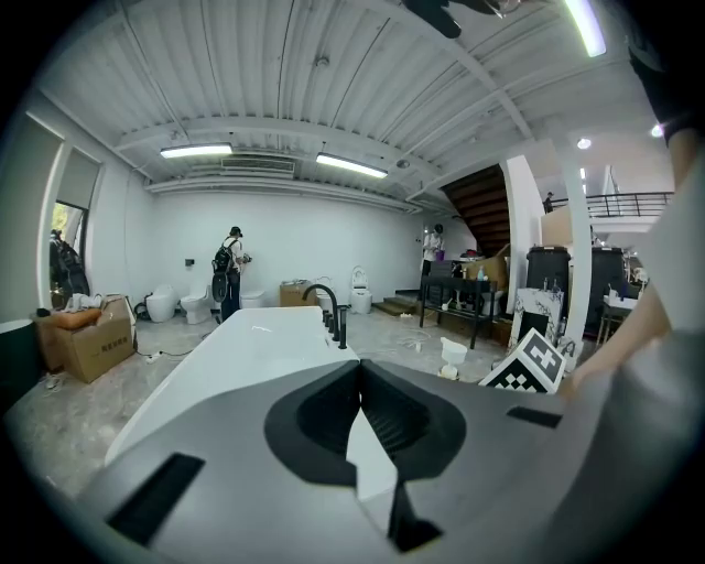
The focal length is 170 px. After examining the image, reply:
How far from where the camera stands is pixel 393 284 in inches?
160.10

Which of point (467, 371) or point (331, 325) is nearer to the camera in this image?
point (331, 325)

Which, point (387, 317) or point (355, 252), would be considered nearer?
point (387, 317)

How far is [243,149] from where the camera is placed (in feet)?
6.175

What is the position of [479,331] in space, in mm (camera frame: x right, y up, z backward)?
(1786, -732, -2032)

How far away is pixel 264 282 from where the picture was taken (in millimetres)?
2954

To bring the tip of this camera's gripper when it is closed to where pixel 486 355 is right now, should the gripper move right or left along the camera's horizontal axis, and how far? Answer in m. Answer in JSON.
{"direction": "right", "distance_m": 1.476}

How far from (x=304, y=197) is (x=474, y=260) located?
3.376 m

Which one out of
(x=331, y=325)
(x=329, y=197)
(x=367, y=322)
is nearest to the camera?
(x=331, y=325)

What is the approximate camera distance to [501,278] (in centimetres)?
183.7

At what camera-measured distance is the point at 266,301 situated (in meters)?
2.974

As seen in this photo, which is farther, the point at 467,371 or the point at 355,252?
the point at 355,252

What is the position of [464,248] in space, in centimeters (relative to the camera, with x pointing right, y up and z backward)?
(324.7, 96.7, -444.6)

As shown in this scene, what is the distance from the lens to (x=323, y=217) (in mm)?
3300

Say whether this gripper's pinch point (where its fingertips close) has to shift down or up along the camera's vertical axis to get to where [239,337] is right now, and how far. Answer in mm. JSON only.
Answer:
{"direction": "down", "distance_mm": 313}

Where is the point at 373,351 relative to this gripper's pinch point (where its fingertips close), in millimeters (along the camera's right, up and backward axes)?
(192, -749, -1663)

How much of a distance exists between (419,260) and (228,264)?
166.84 inches

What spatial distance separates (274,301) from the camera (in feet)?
9.967

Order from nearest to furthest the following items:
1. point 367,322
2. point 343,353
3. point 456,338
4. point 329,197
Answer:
point 343,353, point 456,338, point 367,322, point 329,197

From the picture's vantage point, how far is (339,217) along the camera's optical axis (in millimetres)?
3434

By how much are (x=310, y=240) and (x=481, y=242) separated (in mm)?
3945

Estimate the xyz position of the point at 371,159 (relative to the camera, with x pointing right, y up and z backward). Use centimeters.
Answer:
(26.5, 205.5, -244.4)

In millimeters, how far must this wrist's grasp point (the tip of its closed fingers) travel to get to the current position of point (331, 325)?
817

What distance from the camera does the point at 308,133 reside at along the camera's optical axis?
163.1cm

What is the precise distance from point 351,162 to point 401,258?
259.2 cm

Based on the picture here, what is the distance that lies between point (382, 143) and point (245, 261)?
297.2cm

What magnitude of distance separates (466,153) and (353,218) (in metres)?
2.481
